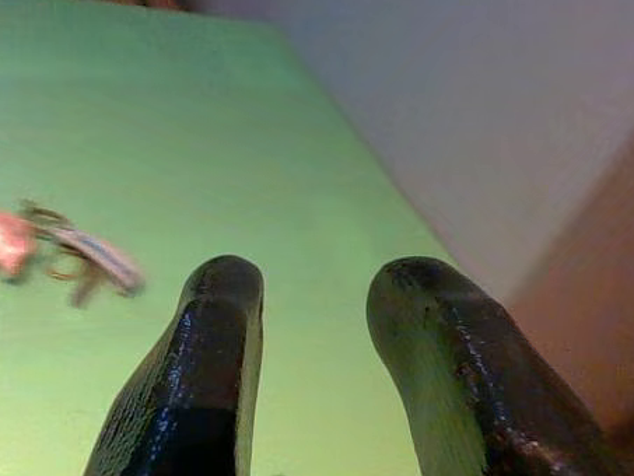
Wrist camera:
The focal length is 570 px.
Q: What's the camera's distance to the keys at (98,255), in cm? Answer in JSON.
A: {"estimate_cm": 31.3}
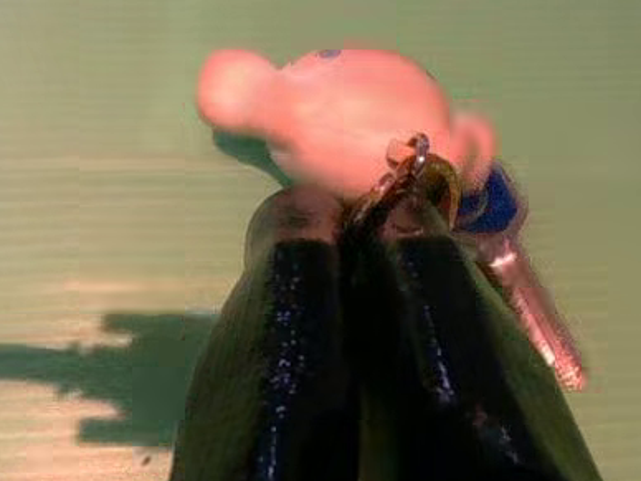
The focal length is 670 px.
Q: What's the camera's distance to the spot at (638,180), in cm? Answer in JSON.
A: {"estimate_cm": 13.4}
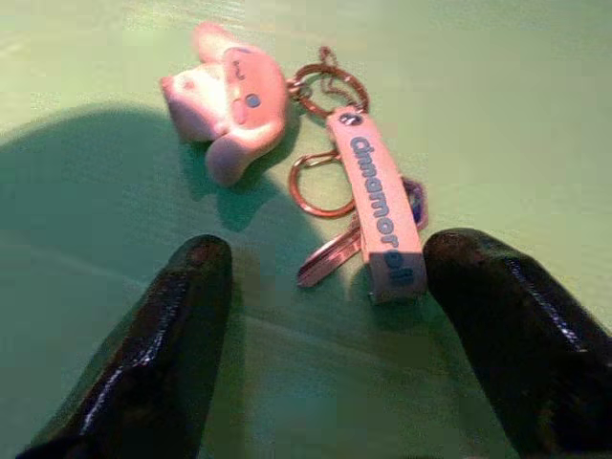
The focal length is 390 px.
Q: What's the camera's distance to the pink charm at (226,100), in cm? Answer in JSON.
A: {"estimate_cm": 10.8}
